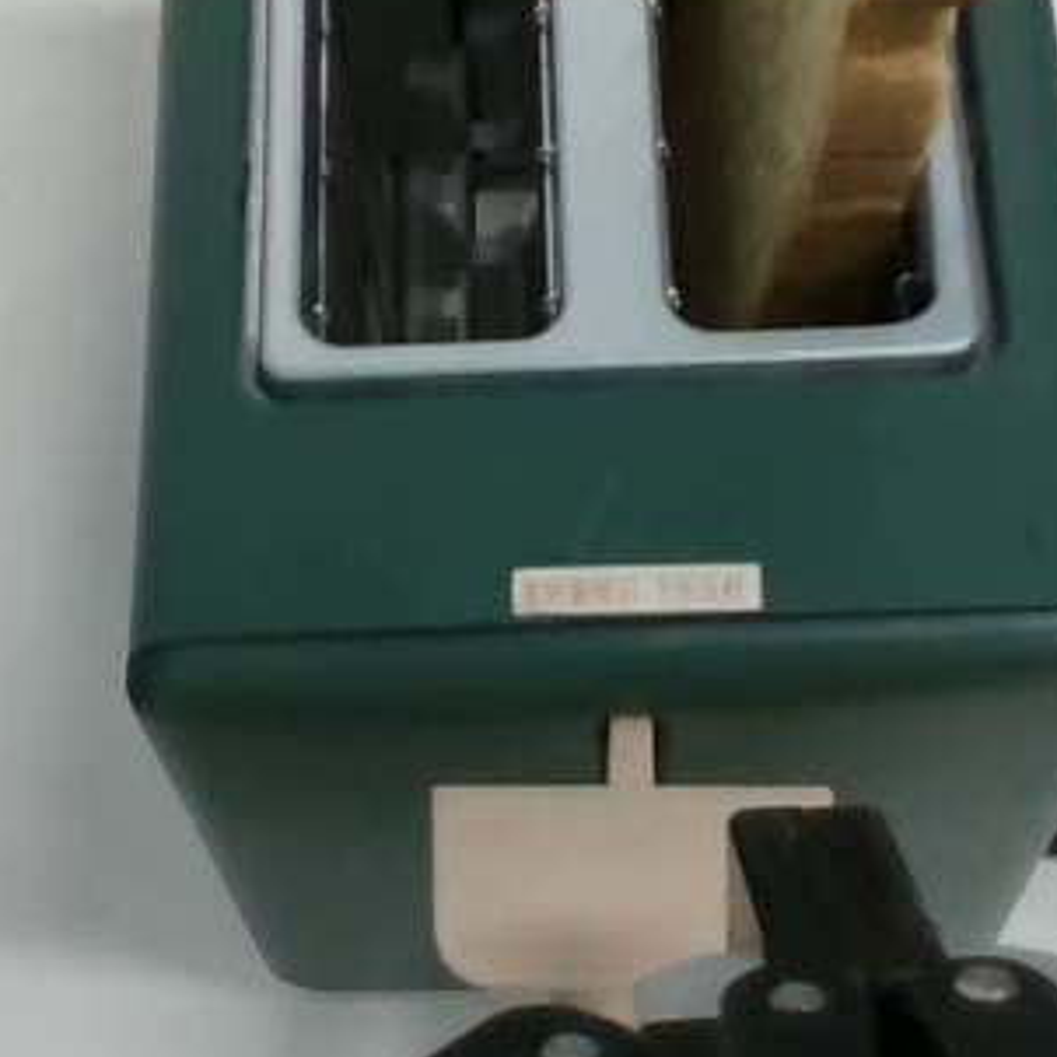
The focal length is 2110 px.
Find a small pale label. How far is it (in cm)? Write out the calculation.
Position in the image: (663, 589)
Opposite edges: (512, 594), (760, 588)
Apparent span = sqrt((760 - 512)**2 + (594 - 588)**2) = 248 px
True span ~ 3.0 cm
Depth = focal length * true span / apparent span = 2110 * 3.0 / 248 = 25.5 cm
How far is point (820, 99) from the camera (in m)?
0.28
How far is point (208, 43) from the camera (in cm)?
29.4
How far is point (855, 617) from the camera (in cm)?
25.5
